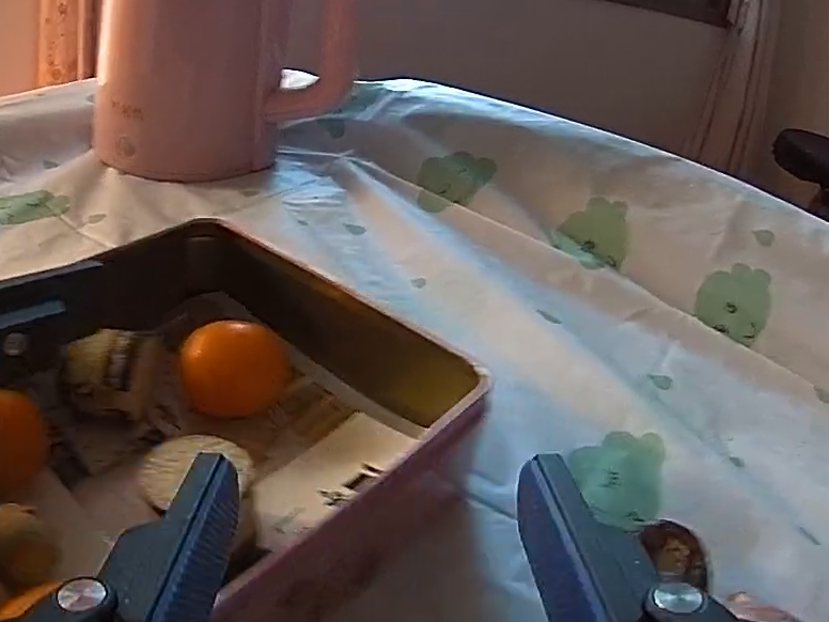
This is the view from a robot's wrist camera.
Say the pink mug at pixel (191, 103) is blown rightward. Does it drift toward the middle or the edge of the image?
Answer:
the middle
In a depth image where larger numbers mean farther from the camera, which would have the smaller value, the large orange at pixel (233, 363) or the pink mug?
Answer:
the large orange
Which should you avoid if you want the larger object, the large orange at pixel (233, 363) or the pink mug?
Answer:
the large orange
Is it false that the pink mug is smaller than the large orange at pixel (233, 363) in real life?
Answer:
yes
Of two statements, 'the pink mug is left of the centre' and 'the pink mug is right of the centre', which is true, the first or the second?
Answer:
the first
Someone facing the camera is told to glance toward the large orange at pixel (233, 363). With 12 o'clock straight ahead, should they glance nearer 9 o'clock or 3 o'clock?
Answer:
3 o'clock
